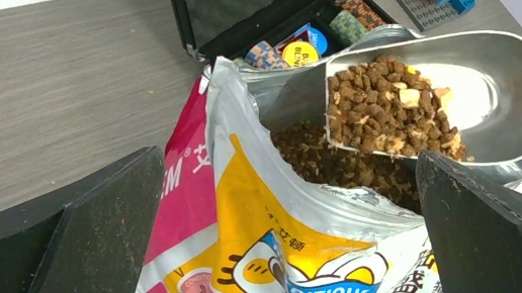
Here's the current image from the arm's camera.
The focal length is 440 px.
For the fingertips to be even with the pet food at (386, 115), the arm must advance 76 millimeters.
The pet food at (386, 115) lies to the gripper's right.
